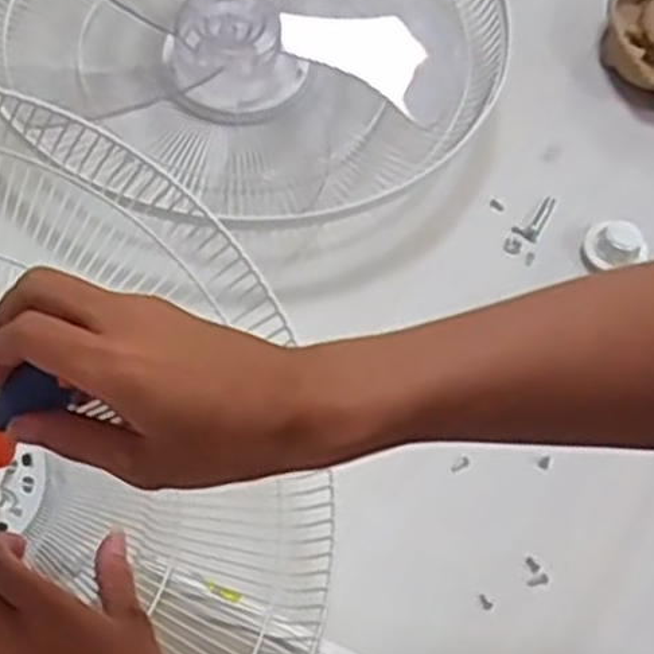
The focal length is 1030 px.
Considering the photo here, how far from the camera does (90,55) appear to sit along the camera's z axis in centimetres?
88.0

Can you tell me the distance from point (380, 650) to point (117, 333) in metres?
0.360

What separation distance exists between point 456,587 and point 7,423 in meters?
0.386

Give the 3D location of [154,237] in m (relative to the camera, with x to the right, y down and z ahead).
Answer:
(-0.129, -0.066, 0.762)

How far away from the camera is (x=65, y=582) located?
0.613m

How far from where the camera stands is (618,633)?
2.357ft

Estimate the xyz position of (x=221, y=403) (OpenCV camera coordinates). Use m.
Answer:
(-0.042, 0.030, 0.410)

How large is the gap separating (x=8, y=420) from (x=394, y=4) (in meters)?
0.652

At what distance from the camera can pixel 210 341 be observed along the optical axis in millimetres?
430

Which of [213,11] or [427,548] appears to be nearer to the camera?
[427,548]

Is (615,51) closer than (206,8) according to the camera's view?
No

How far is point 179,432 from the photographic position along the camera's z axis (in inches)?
16.15

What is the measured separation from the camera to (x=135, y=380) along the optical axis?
399mm

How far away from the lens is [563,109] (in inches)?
36.82

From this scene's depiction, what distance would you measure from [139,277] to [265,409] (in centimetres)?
41.6

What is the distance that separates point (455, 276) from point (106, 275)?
287 mm

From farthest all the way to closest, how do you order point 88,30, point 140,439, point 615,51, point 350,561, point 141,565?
point 615,51 > point 88,30 > point 350,561 > point 141,565 > point 140,439

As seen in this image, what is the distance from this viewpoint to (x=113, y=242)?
81.8 centimetres

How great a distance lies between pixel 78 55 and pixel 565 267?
44.3 cm

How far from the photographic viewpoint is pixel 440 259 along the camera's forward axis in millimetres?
874

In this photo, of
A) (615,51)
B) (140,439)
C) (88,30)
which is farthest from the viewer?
(615,51)

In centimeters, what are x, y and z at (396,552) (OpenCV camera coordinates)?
(4.7, 15.6, 72.3)

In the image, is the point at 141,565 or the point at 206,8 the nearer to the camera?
the point at 141,565
